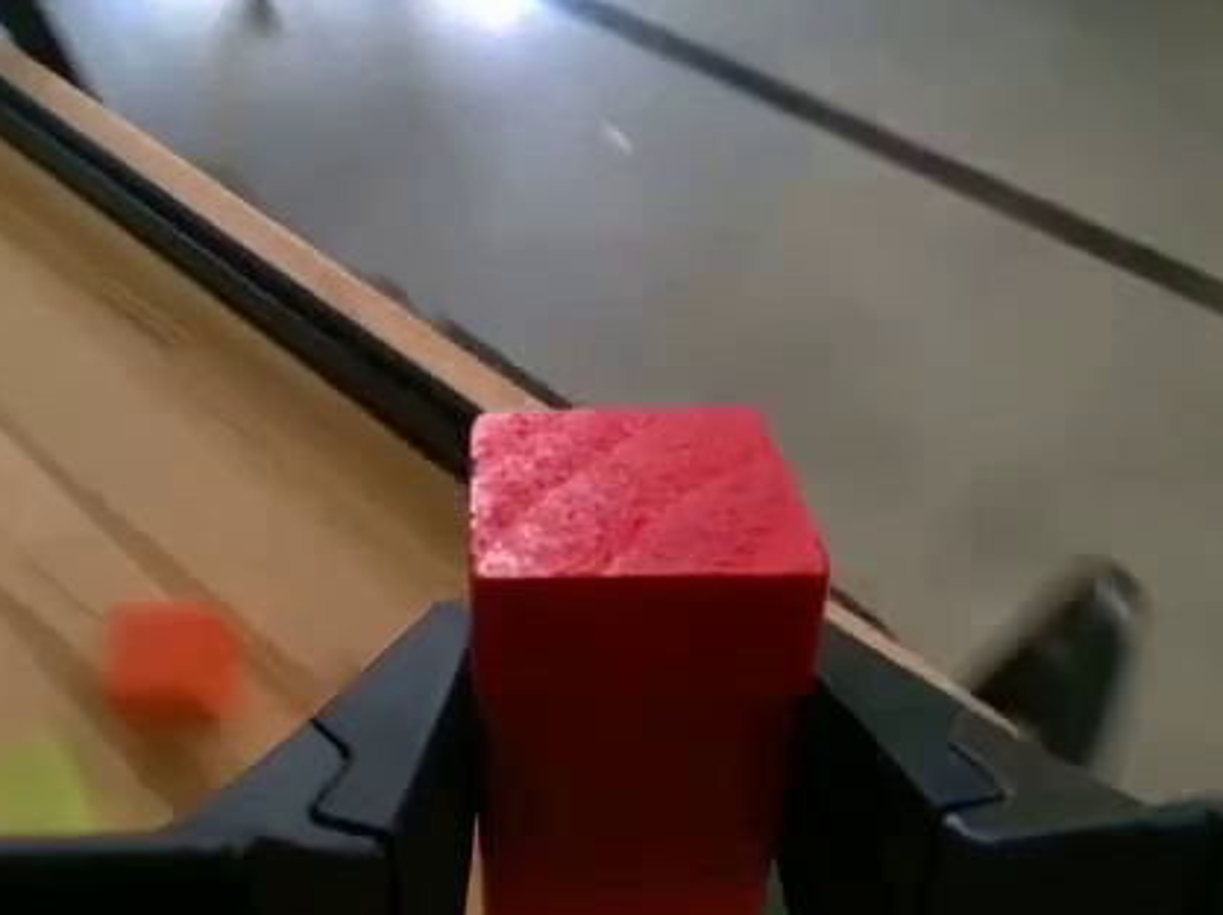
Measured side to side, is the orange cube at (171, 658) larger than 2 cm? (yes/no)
yes
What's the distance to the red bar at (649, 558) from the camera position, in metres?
0.079 m, roughly.
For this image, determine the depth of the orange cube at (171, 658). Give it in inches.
11.1 in, roughly.
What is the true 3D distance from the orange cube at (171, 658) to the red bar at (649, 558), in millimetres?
About 238 mm.
